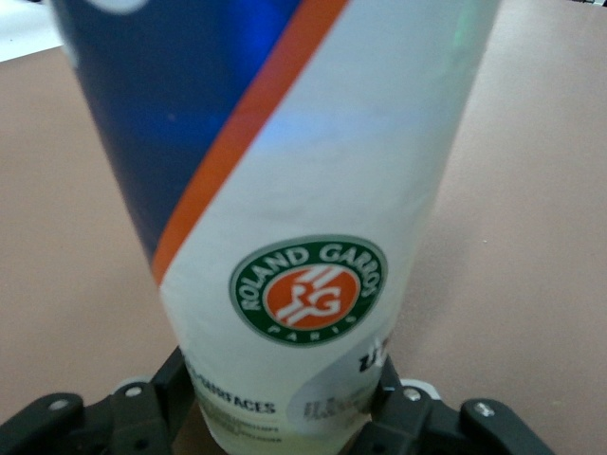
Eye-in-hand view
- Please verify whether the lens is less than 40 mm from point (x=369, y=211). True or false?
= false
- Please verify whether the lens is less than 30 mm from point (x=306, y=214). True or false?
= false
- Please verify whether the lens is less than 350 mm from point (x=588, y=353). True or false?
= true
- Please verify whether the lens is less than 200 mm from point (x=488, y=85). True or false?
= false
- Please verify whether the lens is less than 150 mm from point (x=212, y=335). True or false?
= true
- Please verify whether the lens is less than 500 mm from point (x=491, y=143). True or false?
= true
